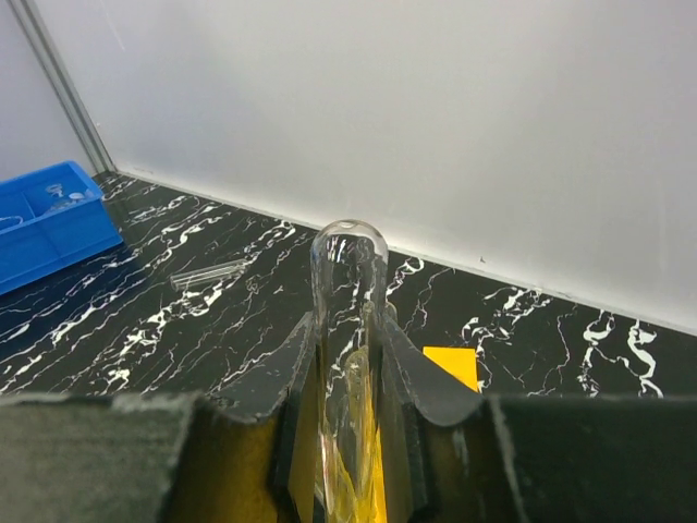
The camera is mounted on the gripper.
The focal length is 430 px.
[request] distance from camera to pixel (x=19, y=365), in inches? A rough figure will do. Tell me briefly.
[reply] From the viewpoint of this photo, pixel (x=19, y=365) is 19 in away.
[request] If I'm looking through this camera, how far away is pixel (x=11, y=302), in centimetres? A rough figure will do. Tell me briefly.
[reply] Pixel (x=11, y=302) has a depth from the camera of 57 cm.
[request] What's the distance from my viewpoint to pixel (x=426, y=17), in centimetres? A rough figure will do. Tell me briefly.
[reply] Relative to the camera, pixel (x=426, y=17) sits at a depth of 41 cm.
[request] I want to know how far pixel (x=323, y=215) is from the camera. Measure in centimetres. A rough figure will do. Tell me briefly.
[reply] Pixel (x=323, y=215) lies at roughly 64 cm from the camera.
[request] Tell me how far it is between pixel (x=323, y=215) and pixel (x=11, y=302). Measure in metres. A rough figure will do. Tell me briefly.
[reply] The distance of pixel (x=323, y=215) from pixel (x=11, y=302) is about 0.44 m.
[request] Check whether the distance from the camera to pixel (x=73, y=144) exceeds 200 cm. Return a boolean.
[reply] False
